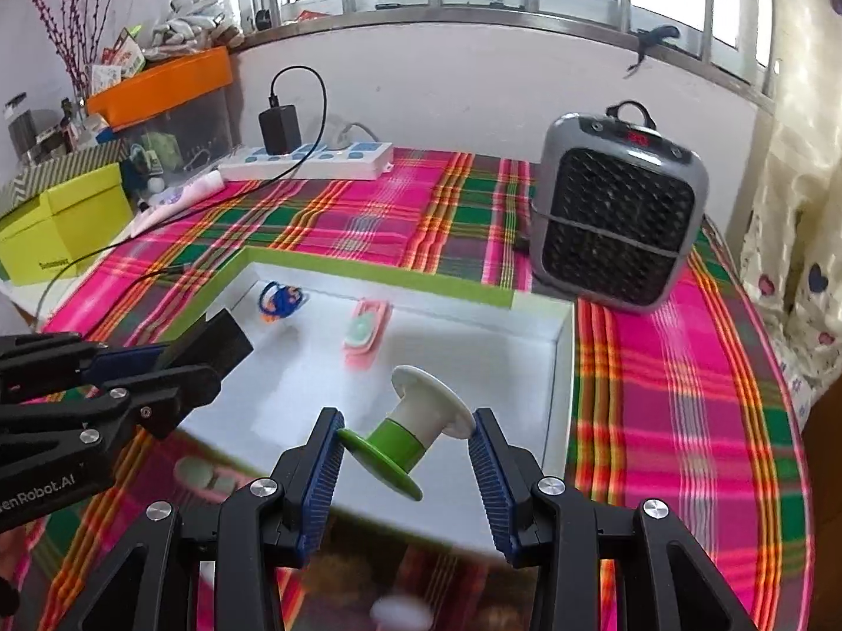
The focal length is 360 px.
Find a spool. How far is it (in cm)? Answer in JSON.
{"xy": [429, 411], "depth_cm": 10.6}
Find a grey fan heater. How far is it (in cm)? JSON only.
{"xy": [616, 206], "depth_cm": 18.7}
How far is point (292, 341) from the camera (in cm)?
23.4
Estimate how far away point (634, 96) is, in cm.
36.1
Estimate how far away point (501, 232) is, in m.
0.314
